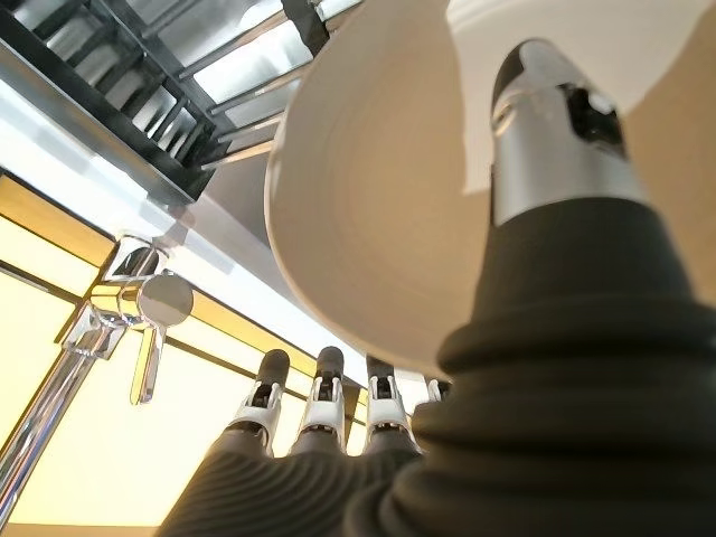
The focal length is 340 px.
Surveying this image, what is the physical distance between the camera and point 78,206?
0.294 m

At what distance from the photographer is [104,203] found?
28.8 centimetres

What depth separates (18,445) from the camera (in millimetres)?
274

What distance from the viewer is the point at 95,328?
29.7 centimetres

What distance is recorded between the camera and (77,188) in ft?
0.908

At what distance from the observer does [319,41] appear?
218 millimetres

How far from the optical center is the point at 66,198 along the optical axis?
288 mm

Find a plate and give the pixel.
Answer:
(380,200)

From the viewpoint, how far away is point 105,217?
30.3cm

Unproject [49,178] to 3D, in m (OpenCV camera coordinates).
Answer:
(-0.242, -0.077, 0.270)
